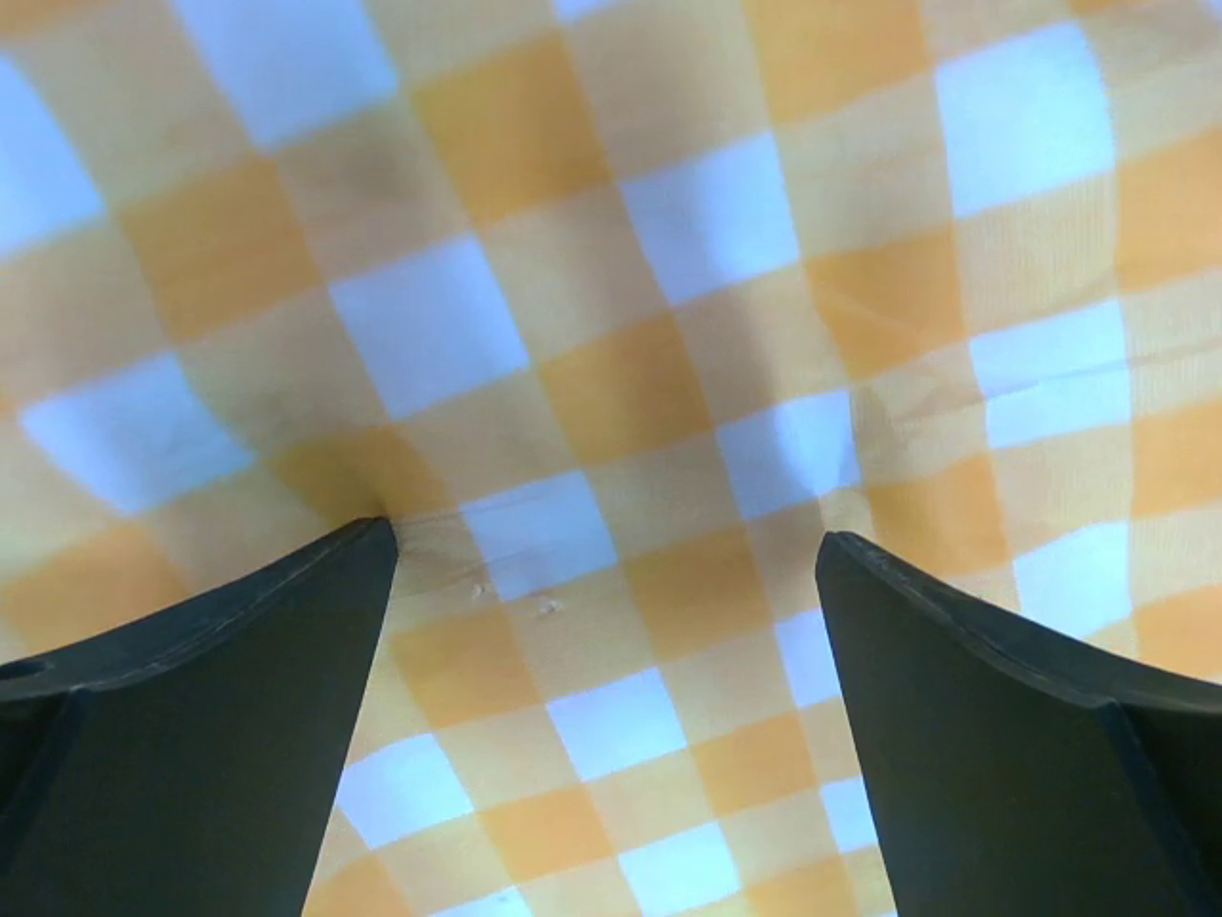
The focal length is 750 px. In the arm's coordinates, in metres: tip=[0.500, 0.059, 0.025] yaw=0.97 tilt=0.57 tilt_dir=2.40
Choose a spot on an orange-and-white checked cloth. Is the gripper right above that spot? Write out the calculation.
Orange-and-white checked cloth: pixel (625, 295)
Where the gripper would land: (599, 544)
Offset right in the picture ≈ 0.004 m
Offset up in the picture ≈ 0.049 m
Picture right, in the arm's axes = (cos(yaw), sin(yaw)) = (cos(0.97), sin(0.97)) = (0.565, 0.825)
Picture up, in the arm's axes = (-sin(yaw), cos(yaw)) = (-0.825, 0.565)
Move = offset right · picture right + offset up · picture up = 0.004 · (0.565, 0.825) + 0.049 · (-0.825, 0.565) = (-0.038, 0.031) m
New position = tip + move = (0.500, 0.059) + (-0.038, 0.031) = (0.462, 0.090) m
Length of the move = √((-0.038)² + 0.031²) = 0.049 m
Lined up (within 0.02 m)? 0.049 ≥ 0.02, so no
